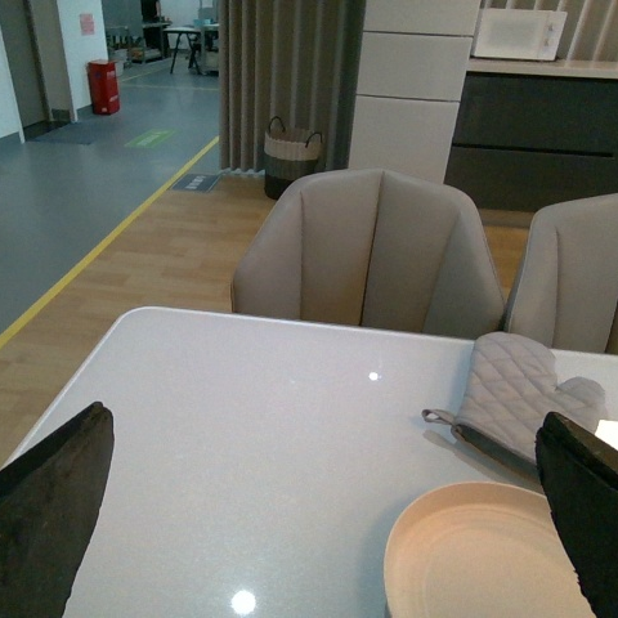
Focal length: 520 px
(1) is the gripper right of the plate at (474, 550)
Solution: No
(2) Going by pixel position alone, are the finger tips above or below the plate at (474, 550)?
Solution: Above
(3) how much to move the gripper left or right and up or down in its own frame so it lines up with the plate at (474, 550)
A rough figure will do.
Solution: Right: 17 centimetres, down: 34 centimetres
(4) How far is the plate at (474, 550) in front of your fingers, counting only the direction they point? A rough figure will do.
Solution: Roughly 21 centimetres
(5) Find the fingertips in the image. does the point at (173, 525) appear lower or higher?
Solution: Lower
